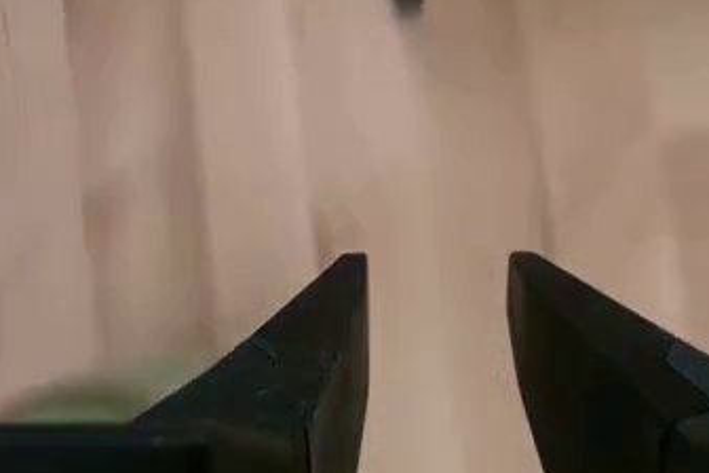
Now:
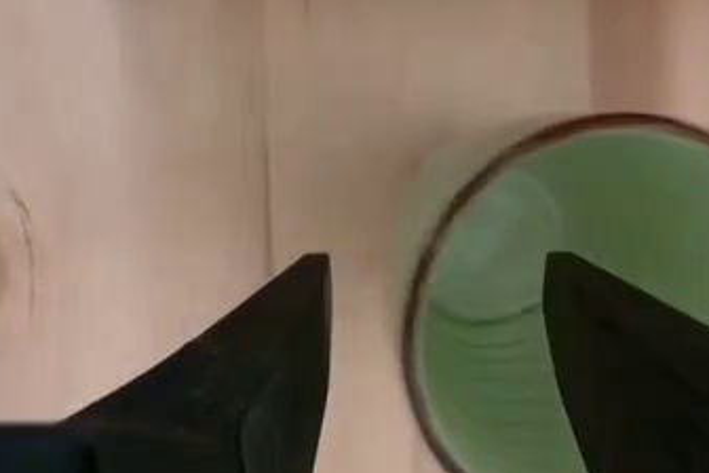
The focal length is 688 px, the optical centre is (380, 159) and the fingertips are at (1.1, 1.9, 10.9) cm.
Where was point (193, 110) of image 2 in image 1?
[474, 116]
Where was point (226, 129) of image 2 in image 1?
[503, 130]
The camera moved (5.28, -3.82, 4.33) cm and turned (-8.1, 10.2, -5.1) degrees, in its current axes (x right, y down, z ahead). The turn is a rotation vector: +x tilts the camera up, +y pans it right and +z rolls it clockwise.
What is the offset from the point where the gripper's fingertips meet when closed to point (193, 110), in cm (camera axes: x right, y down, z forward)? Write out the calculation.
In image 1: (474, 116)
Lens distortion: small
With the camera's turn undone = (474, 116) rotated by (8.1, -10.2, 5.1) degrees = (359, 21)
Disparity in x = 359 − 193 = 166 px
Pixels from centre = 359 − 380 = -21 px
Depth = (focal length × move right − pixels from centre × move ahead) / disparity = (688 × 5.28 − (-21) × 4.33) / 166 = (3632.64 − (-90.93)) / 166 = 3723.57 / 166 = 22.4 cm
Right of the camera = (x − centre x) × depth / focal length = (193 − 380) × 22.4 / 688 = -6.1 cm
Down from the camera = (y − centre y) × depth / focal length = (110 − 159) × 22.4 / 688 = -1.6 cm
From the fingertips = (right, down, depth) − fingertips = (-6.1, -1.6, 22.4) − (1.1, 1.9, 10.9) = (-7.2, -3.5, 11.5) cm
If I closed now, would that point be between the fingertips? no
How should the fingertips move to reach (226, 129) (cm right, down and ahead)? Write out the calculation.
In image 1: (503, 130)
Lens distortion: small
With the camera's turn undone = (503, 130) rotated by (8.1, -10.2, 5.1) degrees = (387, 38)
Disparity in x = 387 − 226 = 161 px
Pixels from centre = 387 − 380 = 7 px
Depth = (focal length × move right − pixels from centre × move ahead) / disparity = (688 × 5.28 − 7 × 4.33) / 161 = (3632.64 − 30.31) / 161 = 3602.33 / 161 = 22.4 cm
Right of the camera = (x − centre x) × depth / focal length = (226 − 380) × 22.4 / 688 = -5.0 cm
Down from the camera = (y − centre y) × depth / focal length = (129 − 159) × 22.4 / 688 = -1.0 cm
From the fingertips = (right, down, depth) − fingertips = (-5.0, -1.0, 22.4) − (1.1, 1.9, 10.9) = (-6.1, -2.9, 11.5) cm
If I closed now, would that point be between the fingertips? no
